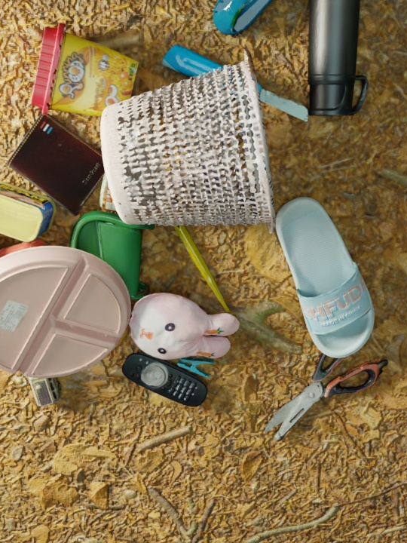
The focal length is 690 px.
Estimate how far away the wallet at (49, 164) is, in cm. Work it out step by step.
Edge pixels: (24, 136), (94, 189)
Real size across the view ≈ 12.5 cm
Apparent size = √((94 - 24)² + (189 - 136)²) = 88 px
Depth = focal length × real size / apparent size = 690 × 12.5 / 88 = 98.0 cm
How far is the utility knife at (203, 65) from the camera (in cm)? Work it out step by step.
Edge pixels: (166, 52), (308, 113)
Real size across the view ≈ 21.2 cm
Apparent size = √((308 - 166)² + (113 - 52)²) = 155 px
Depth = focal length × real size / apparent size = 690 × 21.2 / 155 = 94.4 cm
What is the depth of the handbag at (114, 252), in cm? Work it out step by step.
Edge pixels: (83, 214), (142, 296)
Real size across the view ≈ 14.5 cm
Apparent size = √((142 - 83)² + (296 - 214)²) = 101 px
Depth = focal length × real size / apparent size = 690 × 14.5 / 101 = 99.1 cm
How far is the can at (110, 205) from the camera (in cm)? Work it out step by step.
Edge pixels: (102, 176), (178, 227)
Real size across the view ≈ 12.8 cm
Apparent size = √((178 - 102)² + (227 - 176)²) = 92 px
Depth = focal length × real size / apparent size = 690 × 12.8 / 92 = 96.0 cm
